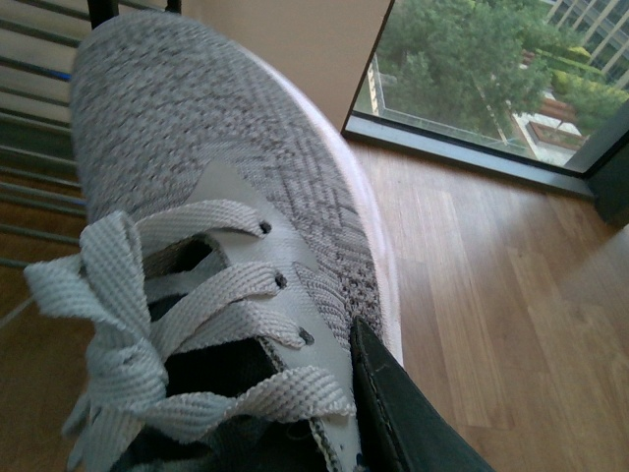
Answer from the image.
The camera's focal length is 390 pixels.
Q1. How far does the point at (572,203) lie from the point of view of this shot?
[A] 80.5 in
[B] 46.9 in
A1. B

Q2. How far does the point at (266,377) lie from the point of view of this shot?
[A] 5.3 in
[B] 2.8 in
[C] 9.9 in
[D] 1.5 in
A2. B

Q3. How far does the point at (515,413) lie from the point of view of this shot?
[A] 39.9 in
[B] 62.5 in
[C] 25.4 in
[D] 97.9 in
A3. C

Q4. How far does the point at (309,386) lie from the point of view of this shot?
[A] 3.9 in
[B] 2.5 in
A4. B

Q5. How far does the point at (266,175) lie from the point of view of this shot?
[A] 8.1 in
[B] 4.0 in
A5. B

